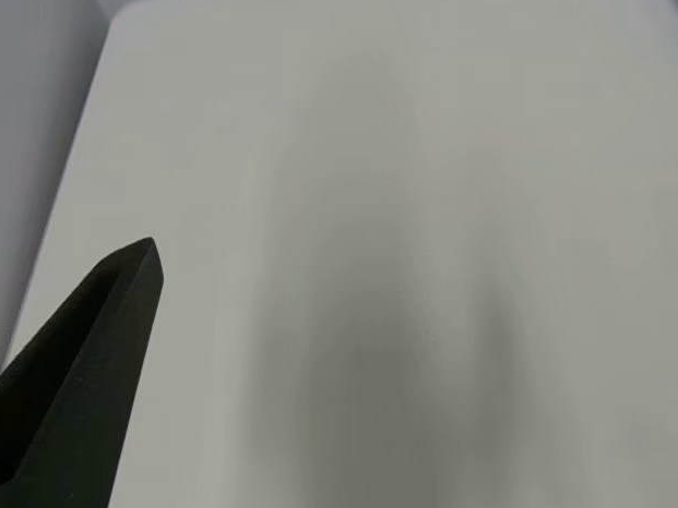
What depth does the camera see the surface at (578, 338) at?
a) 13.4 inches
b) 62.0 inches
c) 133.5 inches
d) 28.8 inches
a)
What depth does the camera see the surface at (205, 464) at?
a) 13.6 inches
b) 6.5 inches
a)
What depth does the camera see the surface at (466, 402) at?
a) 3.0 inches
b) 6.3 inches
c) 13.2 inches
c)
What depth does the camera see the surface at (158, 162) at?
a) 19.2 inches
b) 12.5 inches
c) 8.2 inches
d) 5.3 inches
a)
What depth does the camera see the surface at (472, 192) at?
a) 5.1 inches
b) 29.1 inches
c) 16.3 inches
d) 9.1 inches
c)
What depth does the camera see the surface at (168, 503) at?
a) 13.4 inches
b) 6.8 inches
a)
